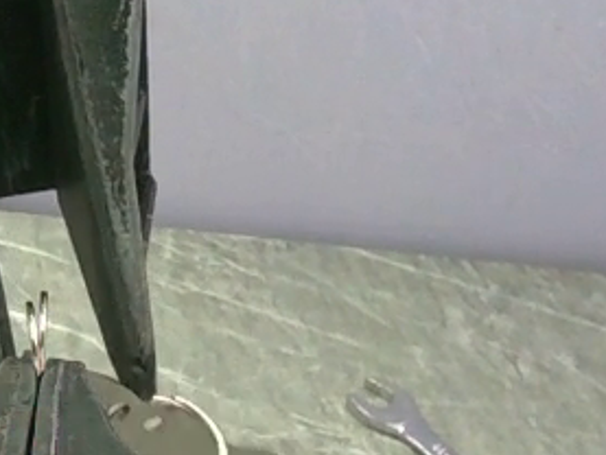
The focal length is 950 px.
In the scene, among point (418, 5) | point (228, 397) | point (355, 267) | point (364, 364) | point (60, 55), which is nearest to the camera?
point (60, 55)

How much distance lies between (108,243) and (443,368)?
57.2cm

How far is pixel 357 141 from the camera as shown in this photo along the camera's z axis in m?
0.81

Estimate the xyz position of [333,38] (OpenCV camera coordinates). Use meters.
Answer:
(0.019, -0.144, 0.752)

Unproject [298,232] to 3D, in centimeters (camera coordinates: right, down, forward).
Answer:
(-0.8, 0.5, 84.3)

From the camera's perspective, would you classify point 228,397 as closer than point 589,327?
Yes

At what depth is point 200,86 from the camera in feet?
2.46

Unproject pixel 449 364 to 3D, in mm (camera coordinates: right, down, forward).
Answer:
(101, 99, 723)

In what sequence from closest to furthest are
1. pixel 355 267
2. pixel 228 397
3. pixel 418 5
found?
pixel 228 397, pixel 418 5, pixel 355 267

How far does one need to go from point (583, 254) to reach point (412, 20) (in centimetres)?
29.0

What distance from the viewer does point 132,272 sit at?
0.17m

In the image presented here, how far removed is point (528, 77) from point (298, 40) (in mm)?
188

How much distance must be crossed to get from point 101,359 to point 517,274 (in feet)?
1.26

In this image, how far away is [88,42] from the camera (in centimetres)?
17.2

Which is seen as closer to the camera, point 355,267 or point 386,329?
point 386,329

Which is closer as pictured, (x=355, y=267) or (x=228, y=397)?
(x=228, y=397)

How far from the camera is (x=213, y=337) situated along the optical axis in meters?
0.68

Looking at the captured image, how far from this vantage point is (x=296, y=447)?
1.988ft

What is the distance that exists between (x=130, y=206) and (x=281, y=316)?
1.829 feet

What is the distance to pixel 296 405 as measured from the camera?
63.9 cm

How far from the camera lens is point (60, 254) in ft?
2.35

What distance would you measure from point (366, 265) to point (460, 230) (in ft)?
0.35

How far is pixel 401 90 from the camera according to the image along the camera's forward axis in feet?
2.59
